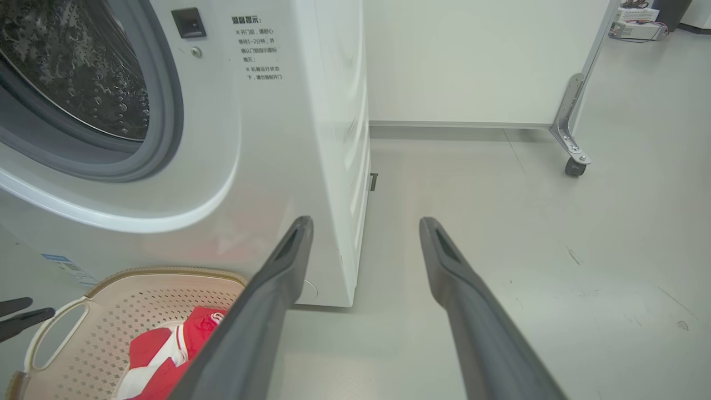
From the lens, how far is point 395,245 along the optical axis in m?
0.617

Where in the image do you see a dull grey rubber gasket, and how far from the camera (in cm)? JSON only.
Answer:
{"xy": [169, 111], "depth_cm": 26.3}

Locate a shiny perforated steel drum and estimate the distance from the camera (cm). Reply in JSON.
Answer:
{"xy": [83, 67], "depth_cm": 42.5}

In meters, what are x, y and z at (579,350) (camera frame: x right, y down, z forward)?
(0.365, 0.244, 0.427)

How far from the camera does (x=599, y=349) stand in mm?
425

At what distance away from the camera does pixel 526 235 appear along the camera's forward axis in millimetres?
612

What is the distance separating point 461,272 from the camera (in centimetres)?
7.8

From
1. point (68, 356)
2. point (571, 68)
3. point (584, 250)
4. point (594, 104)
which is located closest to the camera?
point (68, 356)

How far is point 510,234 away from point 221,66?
63.9 centimetres

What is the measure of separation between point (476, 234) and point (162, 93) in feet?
2.035

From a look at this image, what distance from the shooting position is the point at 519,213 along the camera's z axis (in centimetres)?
66.5

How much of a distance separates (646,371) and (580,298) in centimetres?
13.5

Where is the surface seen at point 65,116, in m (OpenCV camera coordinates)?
(-0.415, -0.120, 0.374)

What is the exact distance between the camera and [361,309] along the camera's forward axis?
51.1cm

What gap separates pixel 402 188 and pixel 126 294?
0.637 meters

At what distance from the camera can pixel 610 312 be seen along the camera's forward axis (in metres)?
0.468

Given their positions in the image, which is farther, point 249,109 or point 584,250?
point 584,250

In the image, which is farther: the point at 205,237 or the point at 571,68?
the point at 571,68

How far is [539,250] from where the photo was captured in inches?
22.80
